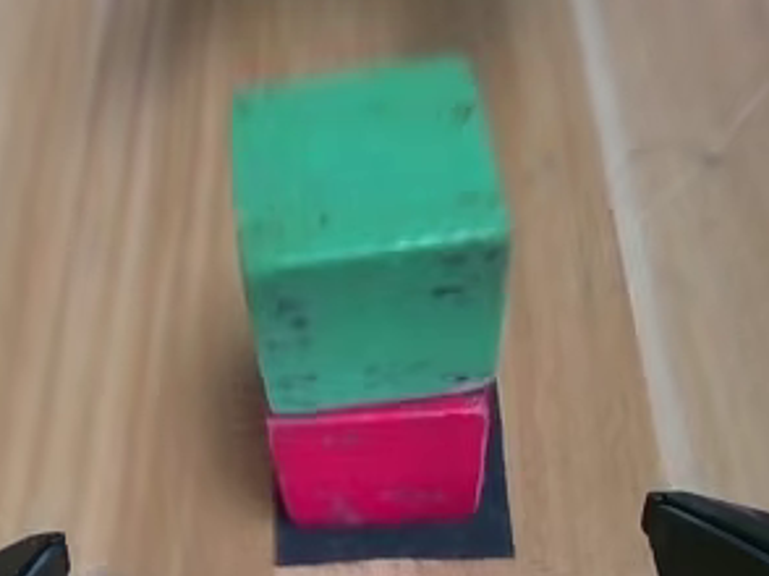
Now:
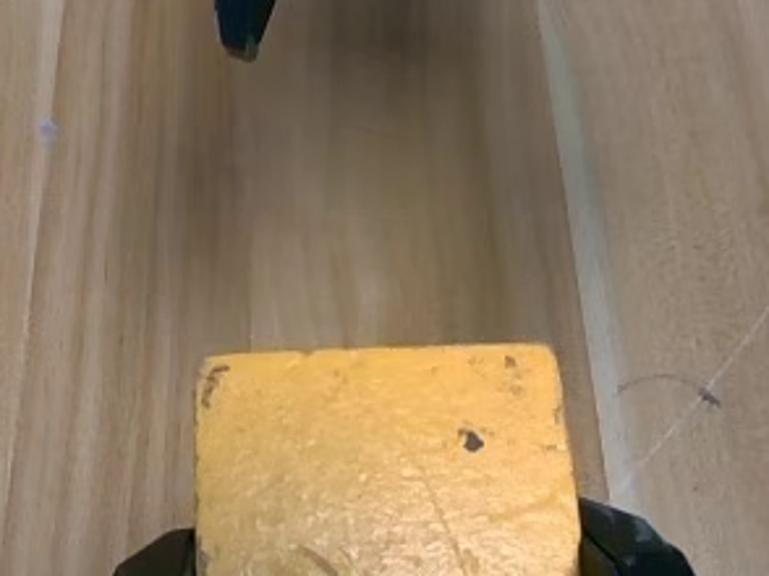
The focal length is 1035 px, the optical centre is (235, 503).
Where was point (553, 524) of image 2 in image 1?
moved
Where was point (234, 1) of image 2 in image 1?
moved
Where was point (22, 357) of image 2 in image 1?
[80, 157]
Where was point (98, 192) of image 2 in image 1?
[152, 34]
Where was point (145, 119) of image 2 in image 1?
out of view
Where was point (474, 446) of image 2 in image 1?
moved
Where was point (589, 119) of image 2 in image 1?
out of view
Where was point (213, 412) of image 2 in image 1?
moved
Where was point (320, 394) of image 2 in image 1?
moved
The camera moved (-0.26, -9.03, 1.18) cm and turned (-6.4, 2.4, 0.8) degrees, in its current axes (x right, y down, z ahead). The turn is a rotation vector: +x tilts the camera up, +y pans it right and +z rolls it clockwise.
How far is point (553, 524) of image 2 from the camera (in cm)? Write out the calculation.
Match in image 1: it moved, so can't triangulate
Estimated depth ≈ 10.1 cm
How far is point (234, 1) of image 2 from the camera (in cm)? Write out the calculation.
Match in image 1: it moved, so can't triangulate
Estimated depth ≈ 14.3 cm
